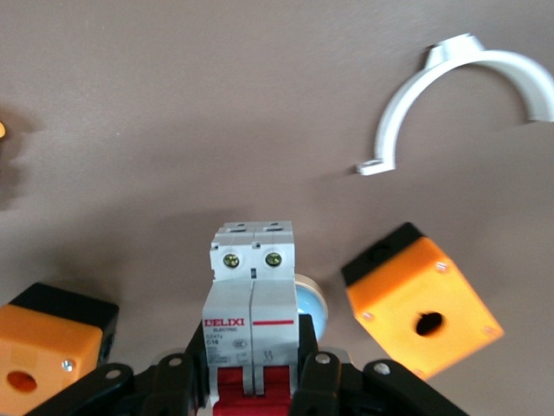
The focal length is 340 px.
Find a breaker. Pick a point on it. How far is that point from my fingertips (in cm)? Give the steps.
Where the fingertips would meet: at (257, 331), depth ≈ 16.4 cm
Breaker: at (251, 309), depth ≈ 12.9 cm
Ahead = object depth − fingertip depth = 12.9 − 16.4 = -3.5 cm
Right of the fingertips ≈ 0.0 cm
Down from the fingertips ≈ -2.1 cm
Distance = √(ahead² + right² + down²) = √((-3.5)² + 0.0² + (-2.1)²) = 4.1 cm
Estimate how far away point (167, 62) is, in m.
0.230
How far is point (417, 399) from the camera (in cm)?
9.3
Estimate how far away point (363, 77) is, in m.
0.232
